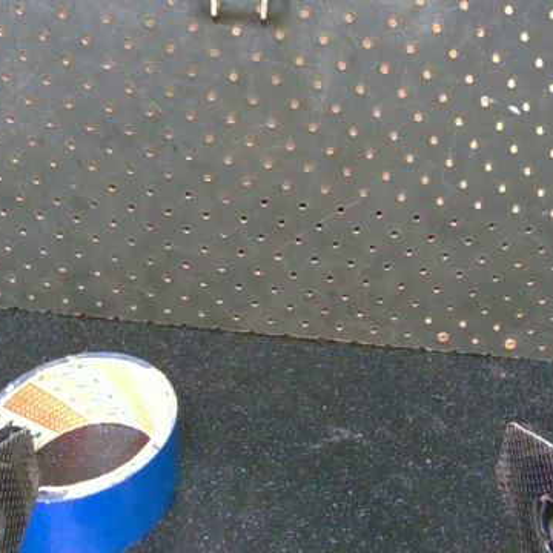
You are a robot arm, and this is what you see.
The forward offset of the tape roll at (x=80, y=438) from the gripper's fingertips along the approach axis is 132 millimeters.
Judging by the wrist camera, the tool tip reaches alignment with the tape roll at (x=80, y=438) by moving down.
